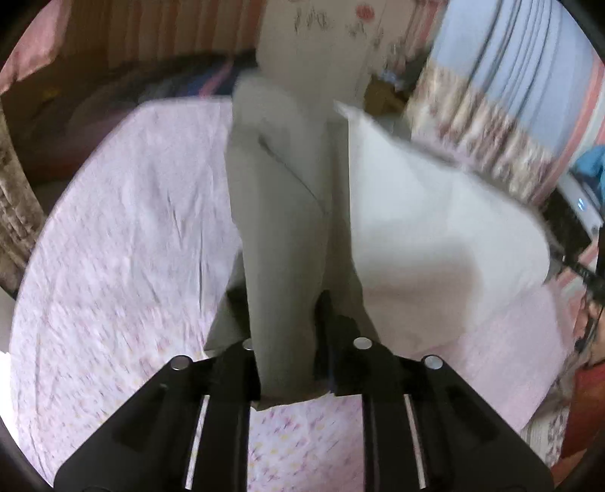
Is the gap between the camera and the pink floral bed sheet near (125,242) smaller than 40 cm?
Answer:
yes
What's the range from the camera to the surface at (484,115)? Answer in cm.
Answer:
51.9 cm
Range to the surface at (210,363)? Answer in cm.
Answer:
7.3 cm
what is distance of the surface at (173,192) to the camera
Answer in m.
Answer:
0.231 m
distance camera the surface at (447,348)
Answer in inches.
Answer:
7.0 in
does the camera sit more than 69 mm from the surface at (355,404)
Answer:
yes
